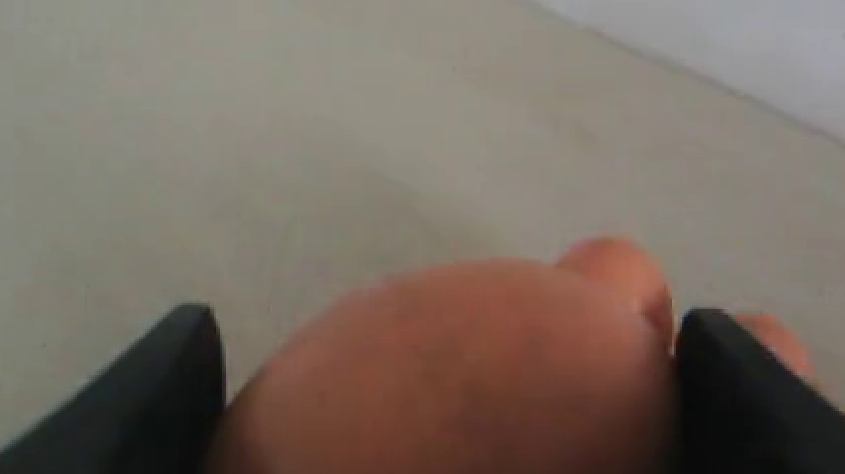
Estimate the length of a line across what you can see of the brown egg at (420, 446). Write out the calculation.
Actual size ~ 4.6 cm
Endpoints: (213, 446), (671, 446)
Size in pixels = 671 - 213 = 458 px
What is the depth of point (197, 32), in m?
0.59
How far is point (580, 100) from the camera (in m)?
0.53
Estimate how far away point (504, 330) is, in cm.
9.4
